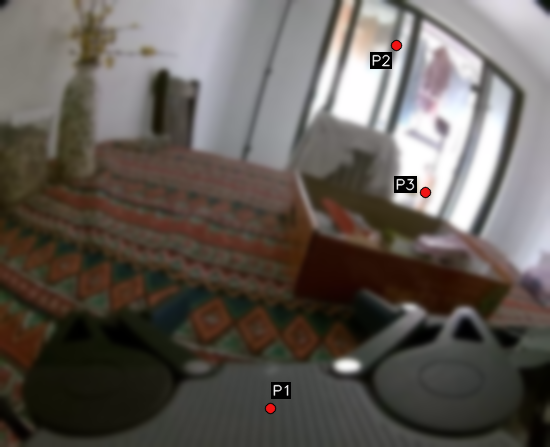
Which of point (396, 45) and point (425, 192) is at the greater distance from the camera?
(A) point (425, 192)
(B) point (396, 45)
A
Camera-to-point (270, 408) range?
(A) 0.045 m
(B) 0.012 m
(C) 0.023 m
A
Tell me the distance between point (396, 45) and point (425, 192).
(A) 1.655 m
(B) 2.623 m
B
